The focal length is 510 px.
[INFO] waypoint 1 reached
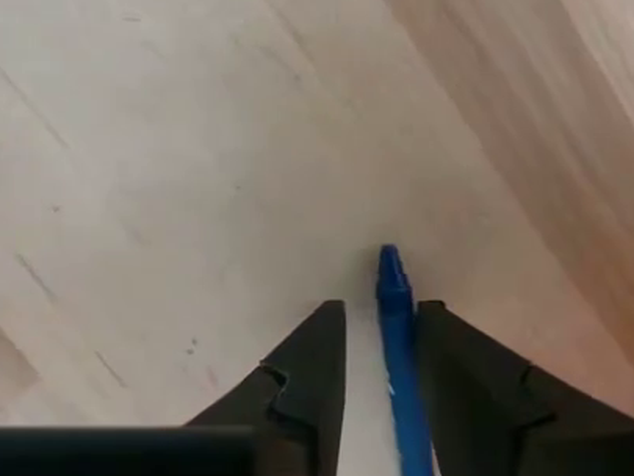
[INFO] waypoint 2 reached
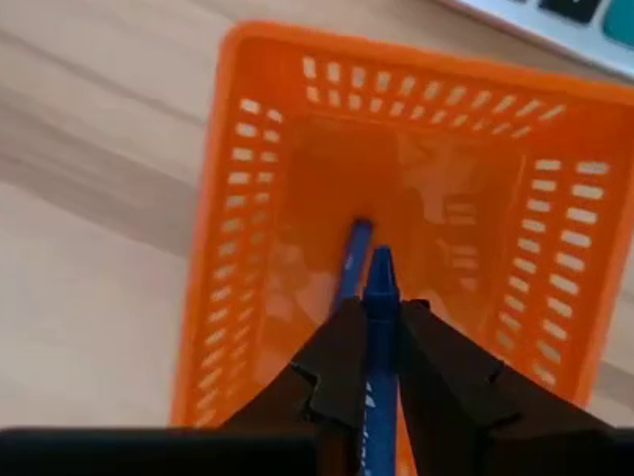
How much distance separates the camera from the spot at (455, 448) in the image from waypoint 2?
Approx. 2.8 inches
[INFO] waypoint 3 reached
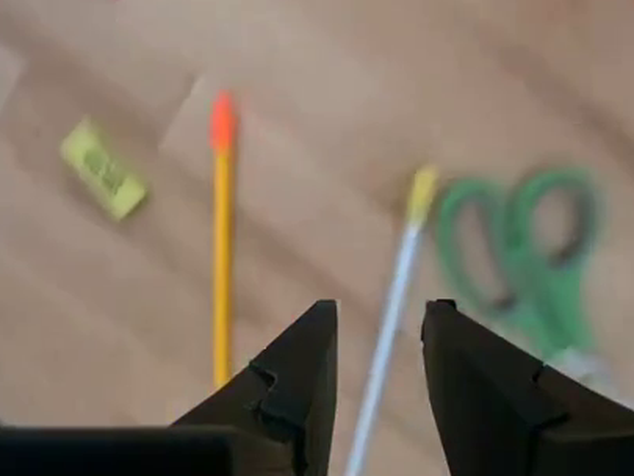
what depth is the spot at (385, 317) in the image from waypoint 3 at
Approx. 10.0 inches
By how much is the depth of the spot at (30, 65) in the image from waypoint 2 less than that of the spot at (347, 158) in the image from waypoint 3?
2.1 inches
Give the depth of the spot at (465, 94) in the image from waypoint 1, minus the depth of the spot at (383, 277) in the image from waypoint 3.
-5.9 inches
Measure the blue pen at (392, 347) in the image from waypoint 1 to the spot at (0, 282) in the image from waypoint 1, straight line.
Approx. 3.5 inches
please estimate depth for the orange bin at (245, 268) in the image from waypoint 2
Approx. 6.6 inches
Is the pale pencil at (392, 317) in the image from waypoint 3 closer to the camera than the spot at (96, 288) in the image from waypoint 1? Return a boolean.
False
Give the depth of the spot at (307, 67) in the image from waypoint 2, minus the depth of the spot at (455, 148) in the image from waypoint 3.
-3.4 inches
